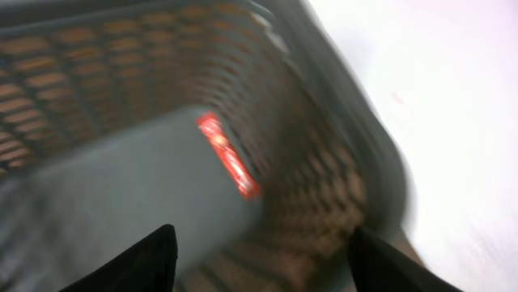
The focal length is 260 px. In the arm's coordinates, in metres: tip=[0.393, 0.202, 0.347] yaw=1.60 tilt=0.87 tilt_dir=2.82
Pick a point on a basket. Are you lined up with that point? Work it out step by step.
Basket: pixel (110, 63)
Spot straight below the gripper: (175, 240)
Error right in the image ≈ -0.093 m
Error up in the image ≈ 0.158 m
Image right, in the arm's axes = (cos(yaw), sin(yaw)) = (cos(1.60), sin(1.60)) = (-0.029, 1.000)
Image up, in the arm's axes = (-sin(yaw), cos(yaw)) = (-1.000, -0.029)
Move = error right * image right + error up * image up = -0.093 * (-0.029, 1.000) + 0.158 * (-1.000, -0.029) = (-0.155, -0.098) m
Goal = tip + move = (0.393, 0.202) + (-0.155, -0.098) = (0.238, 0.104) m
Distance to move = sqrt((-0.155)^2 + (-0.098)^2) = 0.183 m
Lined up (within 0.02 m)? 0.183 >= 0.02, so no
